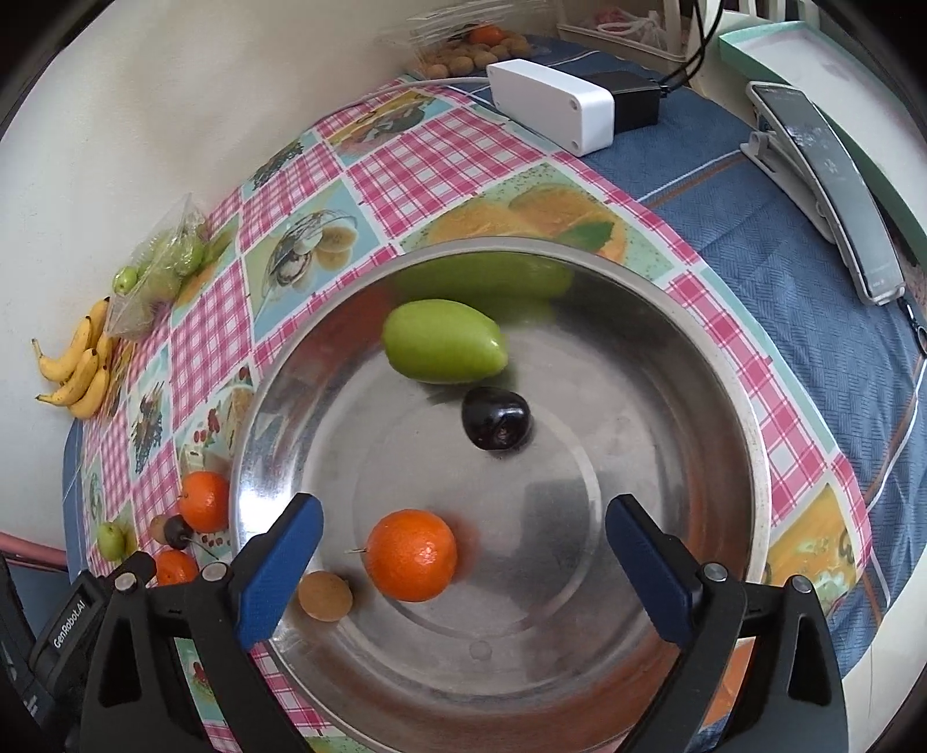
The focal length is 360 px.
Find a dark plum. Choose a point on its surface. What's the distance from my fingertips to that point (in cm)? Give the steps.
Where the fingertips would meet: pixel (464, 495), depth ~ 12.9 cm
Dark plum: pixel (496, 419), depth ~ 13.0 cm
Forward = object depth - fingertip depth = 13.0 - 12.9 = 0.1 cm
Right of the fingertips ~ 1.2 cm
Down from the fingertips ~ -2.9 cm
Total distance = sqrt(forward**2 + right**2 + down**2) = sqrt(0.1**2 + 1.2**2 + (-2.9)**2) = 3.1 cm
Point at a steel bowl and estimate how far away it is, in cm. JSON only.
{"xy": [743, 407], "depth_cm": 9.3}
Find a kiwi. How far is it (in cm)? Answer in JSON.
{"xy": [325, 595], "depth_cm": 13.5}
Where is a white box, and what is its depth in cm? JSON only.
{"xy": [551, 105], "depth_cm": 16.7}
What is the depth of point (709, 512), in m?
0.104
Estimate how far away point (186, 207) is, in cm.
28.7
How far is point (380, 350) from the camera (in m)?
0.176
